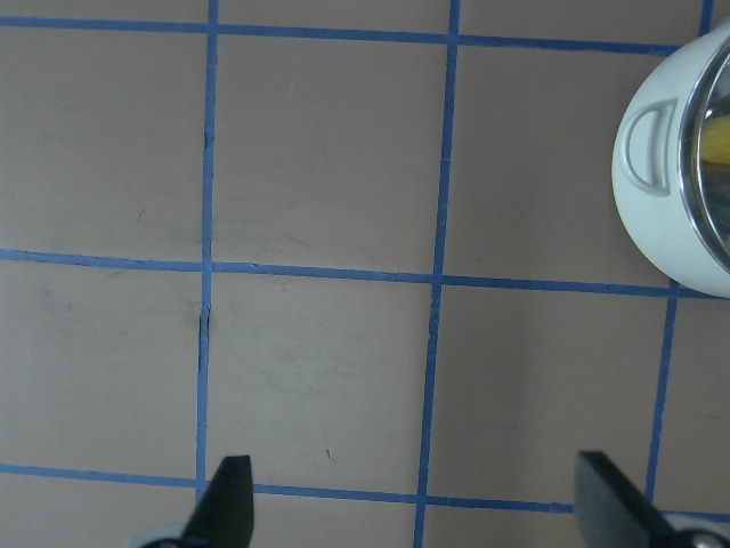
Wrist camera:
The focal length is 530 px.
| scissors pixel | No scissors visible |
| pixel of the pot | (655, 195) |
